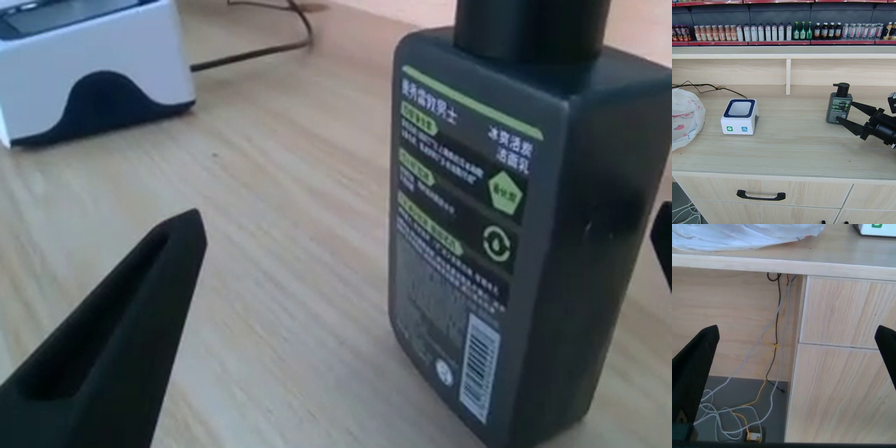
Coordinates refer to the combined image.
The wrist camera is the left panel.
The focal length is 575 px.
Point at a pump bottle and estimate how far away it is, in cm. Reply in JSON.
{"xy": [529, 235], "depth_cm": 11.7}
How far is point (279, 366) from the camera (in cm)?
18.7
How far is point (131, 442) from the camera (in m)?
0.086
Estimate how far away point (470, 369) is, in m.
0.151
